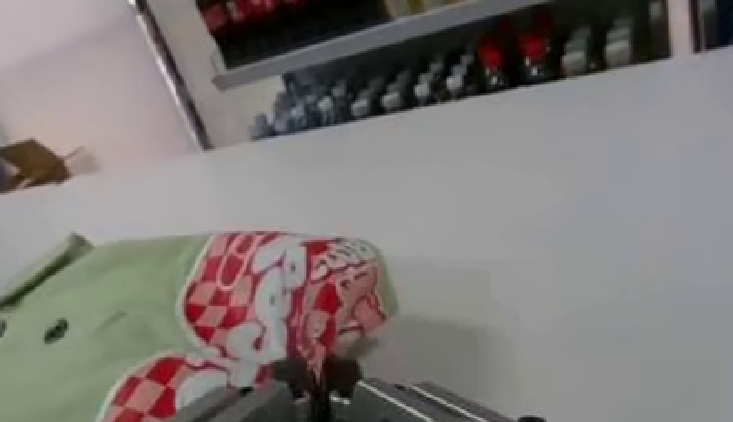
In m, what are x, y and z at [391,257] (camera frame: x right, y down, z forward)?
(0.012, 0.024, 0.318)

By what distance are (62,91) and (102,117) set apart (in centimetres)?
21.5

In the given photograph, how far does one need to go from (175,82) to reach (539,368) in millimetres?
2162

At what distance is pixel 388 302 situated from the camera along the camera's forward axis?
0.876 feet

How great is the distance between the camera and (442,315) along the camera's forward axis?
26.4 cm

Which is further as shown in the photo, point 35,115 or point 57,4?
point 35,115

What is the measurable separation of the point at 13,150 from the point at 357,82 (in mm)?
2073

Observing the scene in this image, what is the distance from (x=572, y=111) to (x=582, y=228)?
0.431 feet

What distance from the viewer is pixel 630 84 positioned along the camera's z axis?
1.316ft

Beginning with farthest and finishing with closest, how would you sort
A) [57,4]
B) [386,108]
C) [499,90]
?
1. [57,4]
2. [386,108]
3. [499,90]

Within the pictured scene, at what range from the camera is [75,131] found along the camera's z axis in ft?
8.43

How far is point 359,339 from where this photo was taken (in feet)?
0.88

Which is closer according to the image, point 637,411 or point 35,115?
point 637,411

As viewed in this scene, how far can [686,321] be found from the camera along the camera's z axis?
0.22 metres

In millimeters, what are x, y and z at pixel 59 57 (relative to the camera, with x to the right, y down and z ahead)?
(-1258, -630, 2367)

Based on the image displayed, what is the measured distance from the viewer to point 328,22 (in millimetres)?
1263

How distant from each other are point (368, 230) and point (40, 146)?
2796mm

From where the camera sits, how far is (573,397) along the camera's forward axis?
205 mm

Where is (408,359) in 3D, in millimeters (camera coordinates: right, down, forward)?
(16, 60, 246)

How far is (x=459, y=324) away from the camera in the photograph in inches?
10.07

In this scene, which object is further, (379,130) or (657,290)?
(379,130)

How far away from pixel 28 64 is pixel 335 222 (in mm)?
2604

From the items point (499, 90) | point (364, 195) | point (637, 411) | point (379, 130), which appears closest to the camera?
point (637, 411)
